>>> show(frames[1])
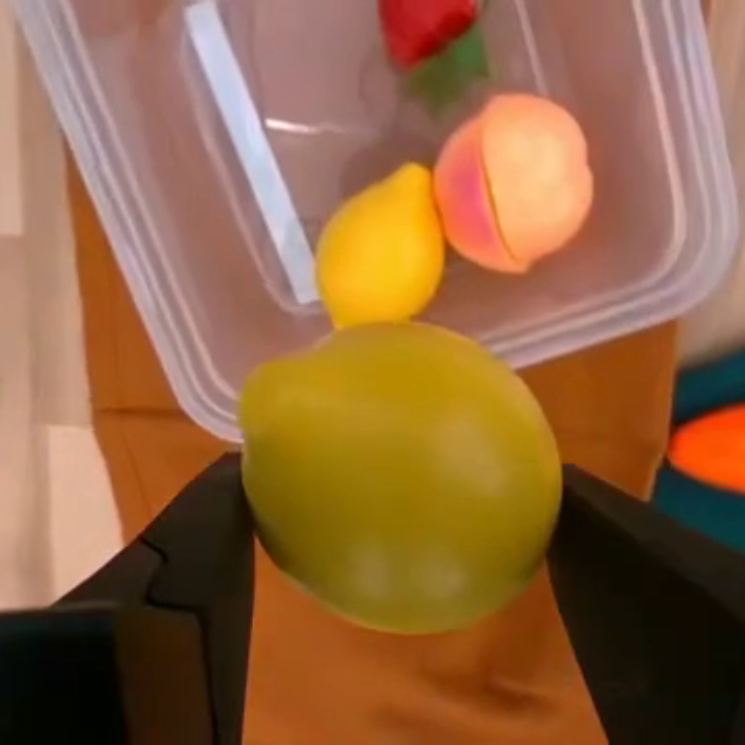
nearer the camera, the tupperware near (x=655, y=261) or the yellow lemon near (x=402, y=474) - the yellow lemon
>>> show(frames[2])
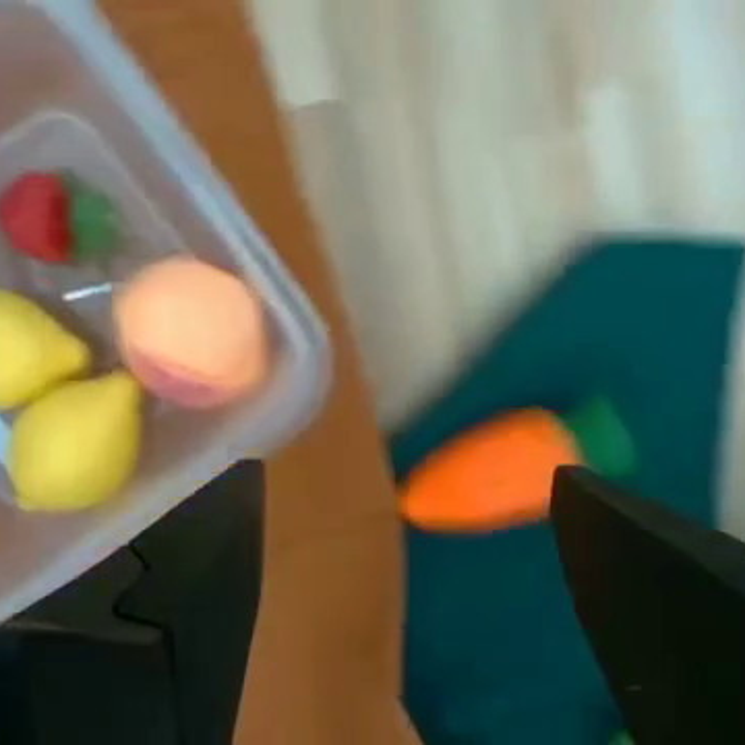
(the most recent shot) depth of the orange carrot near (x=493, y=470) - 26 centimetres
